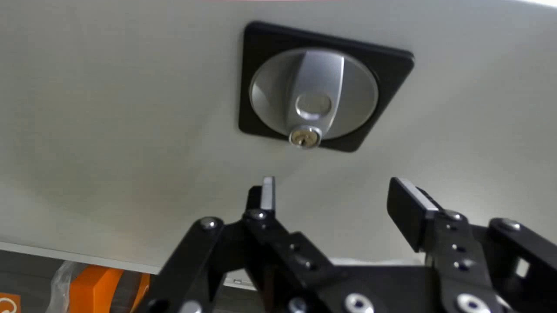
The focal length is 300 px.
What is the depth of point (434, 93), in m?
0.19
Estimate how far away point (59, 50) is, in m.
0.19
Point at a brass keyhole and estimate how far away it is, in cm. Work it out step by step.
Location: (304, 138)
Edge pixels: (289, 138), (320, 138)
Size in the image = 320 - 289 = 31 px
True size ≈ 2.1 cm
Distance from the camera = focal length × true size / size in the image = 300 × 2.1 / 31 = 20.3 cm
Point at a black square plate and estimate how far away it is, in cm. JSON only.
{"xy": [261, 39], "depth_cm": 17.0}
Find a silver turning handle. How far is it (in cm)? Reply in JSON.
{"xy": [320, 83], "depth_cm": 17.7}
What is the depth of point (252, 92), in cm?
20.0
